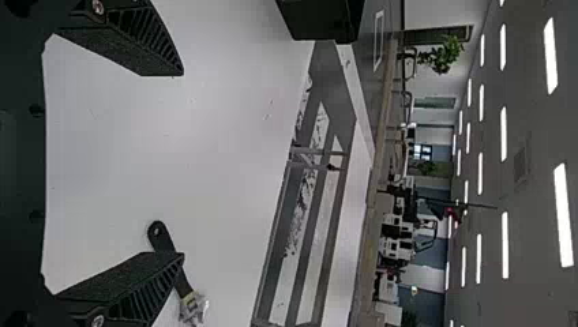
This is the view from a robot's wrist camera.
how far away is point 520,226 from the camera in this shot The camera is separated from point 520,226 by 497 centimetres.
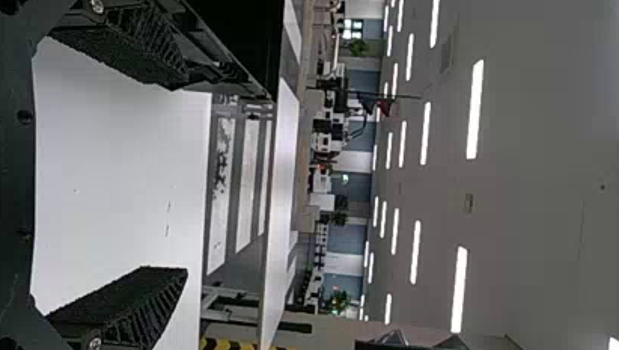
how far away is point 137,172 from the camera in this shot The camera is separated from point 137,172 by 42 centimetres.
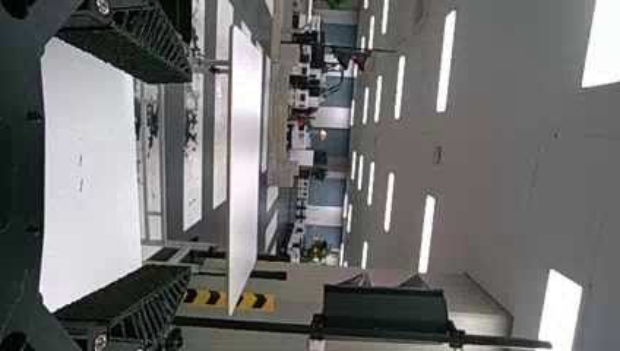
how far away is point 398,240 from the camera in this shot The camera is separated from point 398,240 by 591 centimetres.
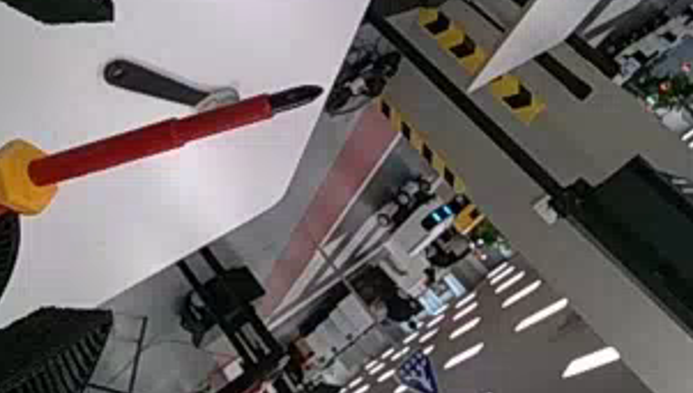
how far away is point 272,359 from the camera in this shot The camera is separated from point 272,359 by 167 centimetres.
